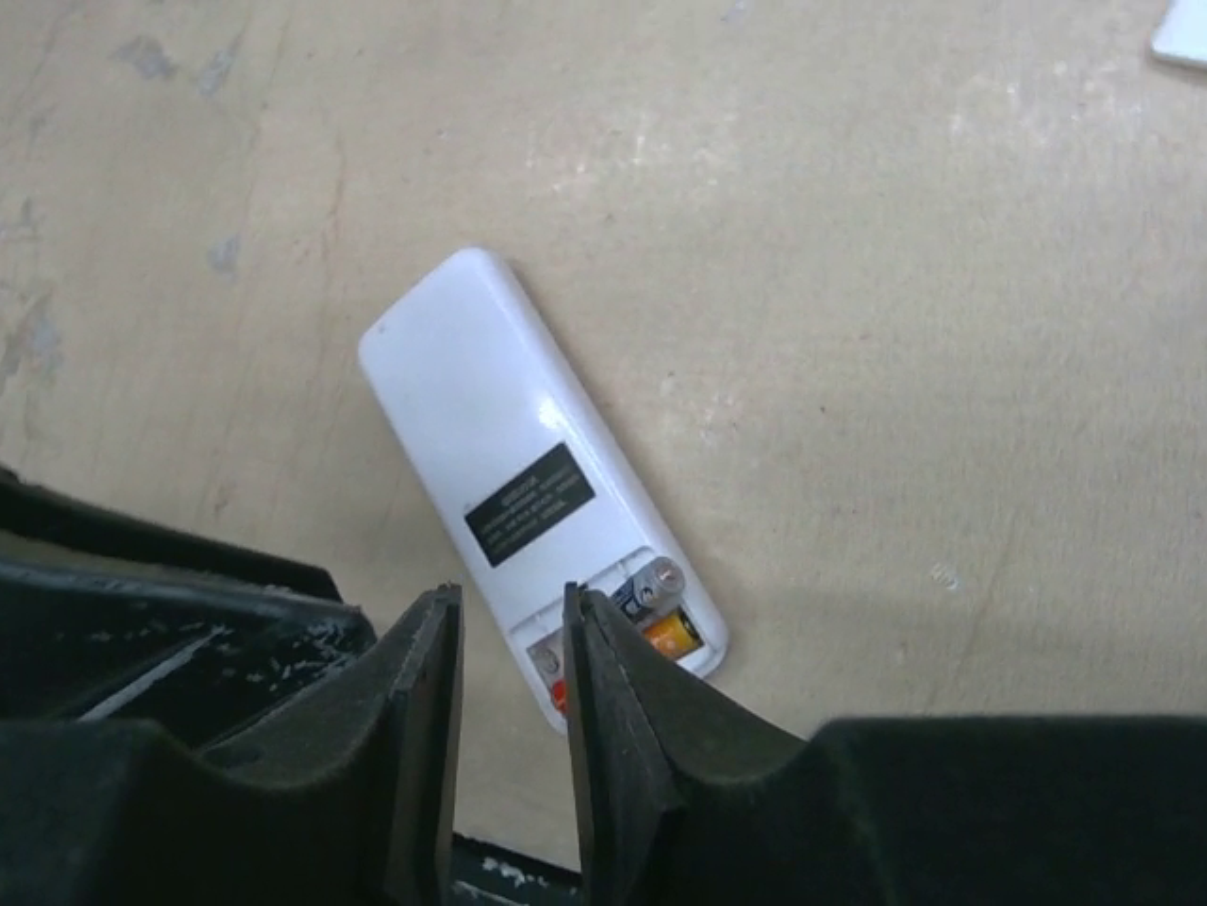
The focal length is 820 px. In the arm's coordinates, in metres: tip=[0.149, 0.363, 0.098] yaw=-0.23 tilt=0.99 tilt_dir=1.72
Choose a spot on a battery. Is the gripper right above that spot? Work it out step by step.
Battery: at (657, 584)
Where the gripper would land: (646, 585)
Gap right in the picture ≈ 0.002 m
Gap up in the picture ≈ 0.000 m
Picture right, in the arm's axes = (cos(yaw), sin(yaw)) = (cos(-0.23), sin(-0.23)) = (0.974, -0.228)
Picture up, in the arm's axes = (-sin(yaw), cos(yaw)) = (0.228, 0.974)
Move = gap right × picture right + gap up × picture up = 0.002 × (0.974, -0.228) + 0.000 × (0.228, 0.974) = (0.002, 0.000) m
New position = tip + move = (0.149, 0.363) + (0.002, 0.000) = (0.151, 0.363) m
Length of the move = √(0.002² + 0.000²) = 0.002 m
Lined up (within 0.02 m)? 0.002 < 0.02, so yes
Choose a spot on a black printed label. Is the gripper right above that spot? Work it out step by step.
Black printed label: at (545, 491)
Where the gripper would land: (646, 585)
Gap right in the picture ≈ -0.027 m
Gap up in the picture ≈ 0.024 m
Picture right, in the arm's axes = (cos(yaw), sin(yaw)) = (cos(-0.23), sin(-0.23)) = (0.974, -0.228)
Picture up, in the arm's axes = (-sin(yaw), cos(yaw)) = (0.228, 0.974)
Move = gap right × picture right + gap up × picture up = -0.027 × (0.974, -0.228) + 0.024 × (0.228, 0.974) = (-0.021, 0.030) m
New position = tip + move = (0.149, 0.363) + (-0.021, 0.030) = (0.128, 0.393) m
Length of the move = √((-0.021)² + 0.030²) = 0.037 m
Lined up (within 0.02 m)? 0.037 ≥ 0.02, so no
